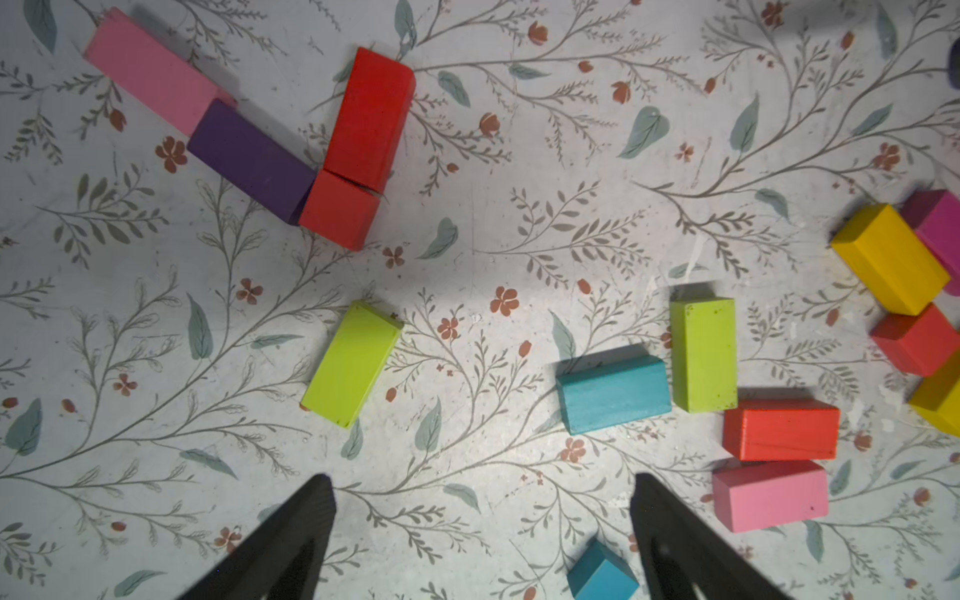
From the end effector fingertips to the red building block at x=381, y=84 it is 17.7 cm.
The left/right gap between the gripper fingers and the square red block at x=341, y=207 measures 7.1 cm to the left.
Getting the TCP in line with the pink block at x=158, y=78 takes 15.8 cm to the left and 10.5 cm up.
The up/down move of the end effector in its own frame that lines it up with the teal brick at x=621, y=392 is 4.1 cm down.
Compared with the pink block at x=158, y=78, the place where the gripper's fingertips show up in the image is lower.
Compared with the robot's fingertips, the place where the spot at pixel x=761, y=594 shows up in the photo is lower.
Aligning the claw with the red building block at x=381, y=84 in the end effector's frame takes 4.9 cm to the left and 10.3 cm up.
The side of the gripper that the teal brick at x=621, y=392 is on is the right.
